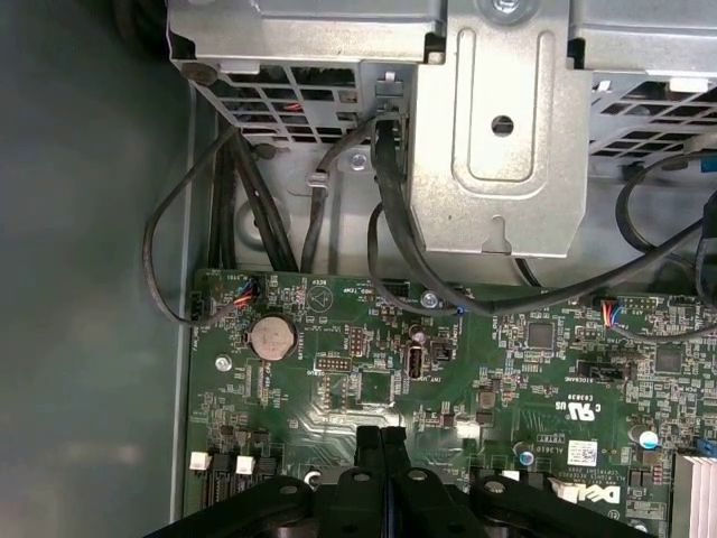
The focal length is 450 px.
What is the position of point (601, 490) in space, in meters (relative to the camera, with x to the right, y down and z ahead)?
(0.112, 0.099, 0.201)

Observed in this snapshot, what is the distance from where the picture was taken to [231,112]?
0.575 feet

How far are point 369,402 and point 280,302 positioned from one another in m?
0.06

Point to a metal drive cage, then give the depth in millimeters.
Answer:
(497, 135), 124 millimeters

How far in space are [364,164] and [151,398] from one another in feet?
0.46

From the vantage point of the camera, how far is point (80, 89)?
127 mm

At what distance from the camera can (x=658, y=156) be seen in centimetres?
19.9

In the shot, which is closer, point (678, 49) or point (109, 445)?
point (678, 49)

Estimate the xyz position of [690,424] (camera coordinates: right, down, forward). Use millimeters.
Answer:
(152, 68, 199)

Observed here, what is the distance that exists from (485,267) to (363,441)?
113mm

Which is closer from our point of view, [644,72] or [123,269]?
[644,72]

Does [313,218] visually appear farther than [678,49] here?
Yes

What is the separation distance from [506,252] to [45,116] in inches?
5.01

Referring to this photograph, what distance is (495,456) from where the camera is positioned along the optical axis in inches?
8.01

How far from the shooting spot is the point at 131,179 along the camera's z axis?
0.16m

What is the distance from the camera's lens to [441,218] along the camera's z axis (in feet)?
0.41

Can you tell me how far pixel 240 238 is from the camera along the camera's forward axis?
0.741ft

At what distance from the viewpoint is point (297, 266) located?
222mm
